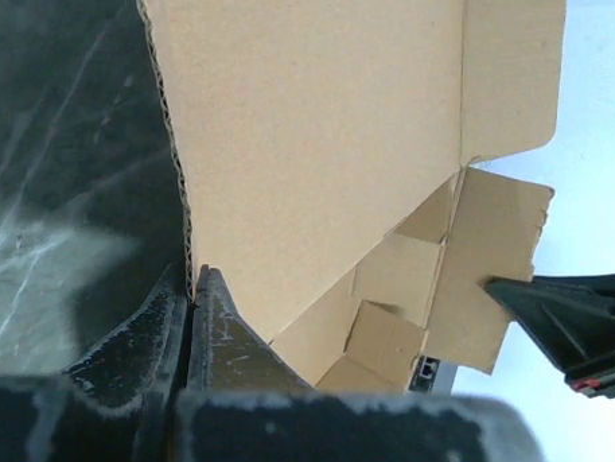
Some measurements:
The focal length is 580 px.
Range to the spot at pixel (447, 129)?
14.4 in

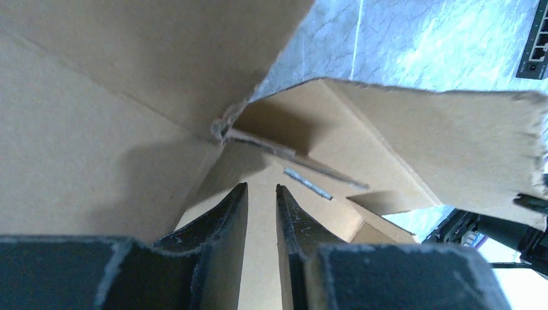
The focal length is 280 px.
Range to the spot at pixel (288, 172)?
7.1 in

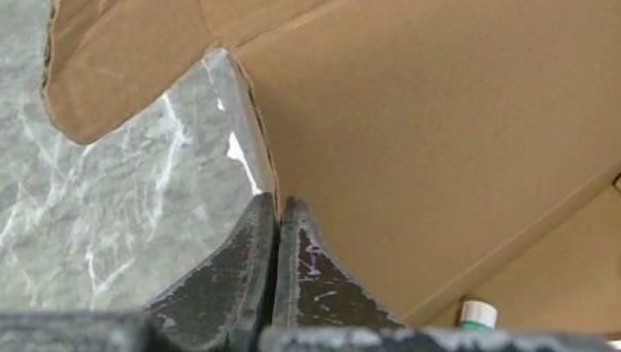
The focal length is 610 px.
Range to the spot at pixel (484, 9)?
8.3 in

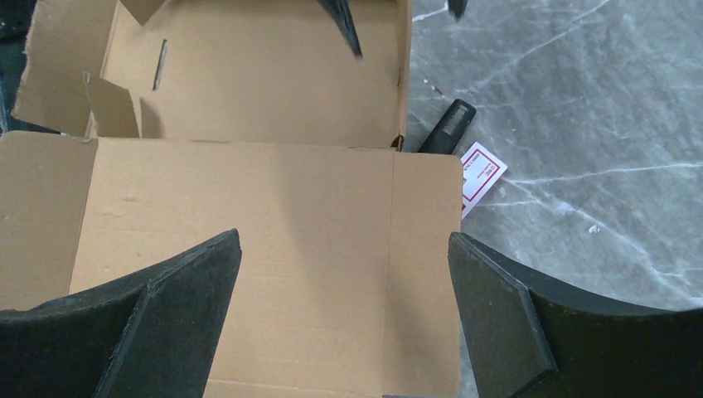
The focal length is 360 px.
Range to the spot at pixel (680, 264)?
12.3 in

